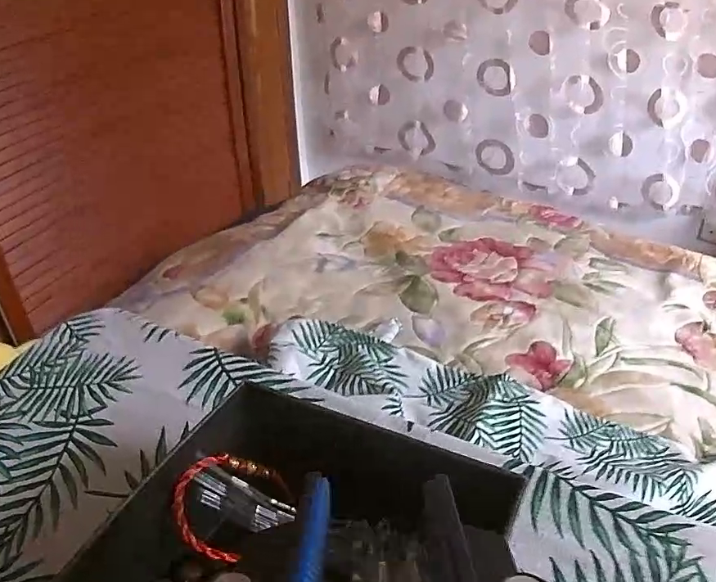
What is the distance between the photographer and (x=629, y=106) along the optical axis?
1.53 meters

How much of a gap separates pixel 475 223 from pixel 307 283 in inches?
18.43

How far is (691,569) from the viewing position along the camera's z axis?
0.16 metres

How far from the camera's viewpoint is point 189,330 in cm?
76.5

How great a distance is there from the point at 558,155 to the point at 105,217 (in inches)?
61.16

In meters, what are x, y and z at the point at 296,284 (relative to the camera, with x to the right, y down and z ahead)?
(-0.111, -0.013, 0.914)

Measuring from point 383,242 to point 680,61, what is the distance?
129.8 centimetres

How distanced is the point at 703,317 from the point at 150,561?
1.00 metres

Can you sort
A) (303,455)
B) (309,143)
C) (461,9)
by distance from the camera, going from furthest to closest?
1. (309,143)
2. (461,9)
3. (303,455)

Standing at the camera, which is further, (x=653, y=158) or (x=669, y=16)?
(x=653, y=158)

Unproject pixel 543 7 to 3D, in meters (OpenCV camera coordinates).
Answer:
(0.640, -1.044, 1.520)

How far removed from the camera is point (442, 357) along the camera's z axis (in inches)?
29.12

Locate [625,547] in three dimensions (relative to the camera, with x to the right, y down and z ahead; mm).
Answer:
(121, 111, 182)

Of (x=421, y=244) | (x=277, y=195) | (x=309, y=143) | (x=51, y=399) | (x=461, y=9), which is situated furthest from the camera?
(x=309, y=143)

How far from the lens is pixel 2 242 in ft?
2.41

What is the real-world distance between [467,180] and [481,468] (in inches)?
77.02

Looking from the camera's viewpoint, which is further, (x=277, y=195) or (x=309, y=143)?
(x=309, y=143)

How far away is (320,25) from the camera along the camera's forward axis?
1.97 metres

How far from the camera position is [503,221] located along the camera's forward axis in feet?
3.87

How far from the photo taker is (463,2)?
1.65 metres

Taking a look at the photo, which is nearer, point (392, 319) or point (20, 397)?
point (20, 397)

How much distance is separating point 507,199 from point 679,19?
99.4cm

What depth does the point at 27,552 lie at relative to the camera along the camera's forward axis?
0.20 metres
